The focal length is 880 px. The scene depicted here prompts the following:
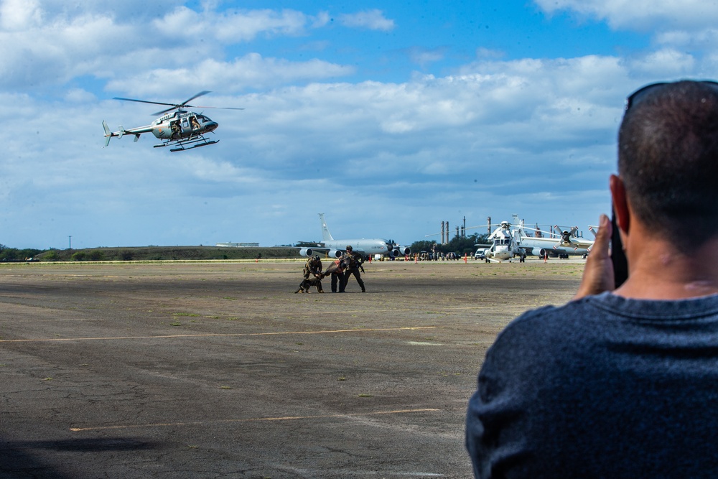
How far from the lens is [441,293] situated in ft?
98.8

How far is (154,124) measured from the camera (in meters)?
47.0

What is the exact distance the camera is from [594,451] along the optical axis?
1.68 meters

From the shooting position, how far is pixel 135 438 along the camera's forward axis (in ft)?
24.2

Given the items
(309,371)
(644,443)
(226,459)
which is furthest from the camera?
(309,371)

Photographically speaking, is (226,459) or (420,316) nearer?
(226,459)

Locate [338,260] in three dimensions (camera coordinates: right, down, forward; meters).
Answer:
(-0.72, 0.73, 31.14)

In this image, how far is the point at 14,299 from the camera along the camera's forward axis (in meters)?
29.6

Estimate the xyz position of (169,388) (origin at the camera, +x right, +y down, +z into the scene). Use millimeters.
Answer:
(-2140, 1690, 10008)

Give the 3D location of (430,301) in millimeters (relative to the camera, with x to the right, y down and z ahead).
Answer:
(2059, 1801, 25500)

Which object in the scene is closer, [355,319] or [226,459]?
[226,459]

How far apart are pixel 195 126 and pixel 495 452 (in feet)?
148

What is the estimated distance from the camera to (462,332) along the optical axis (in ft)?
54.1

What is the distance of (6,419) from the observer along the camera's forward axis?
8.25 meters

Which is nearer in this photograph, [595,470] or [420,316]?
[595,470]

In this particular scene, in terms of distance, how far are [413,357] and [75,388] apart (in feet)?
15.9

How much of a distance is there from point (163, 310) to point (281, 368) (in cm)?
1213

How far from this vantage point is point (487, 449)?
1848 mm

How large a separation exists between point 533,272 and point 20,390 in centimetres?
4590

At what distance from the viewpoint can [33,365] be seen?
12.2 meters

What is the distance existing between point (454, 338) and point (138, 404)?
7.44 metres

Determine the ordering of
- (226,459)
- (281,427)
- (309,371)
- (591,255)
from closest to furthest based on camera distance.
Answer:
(591,255) → (226,459) → (281,427) → (309,371)

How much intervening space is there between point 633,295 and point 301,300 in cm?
2507
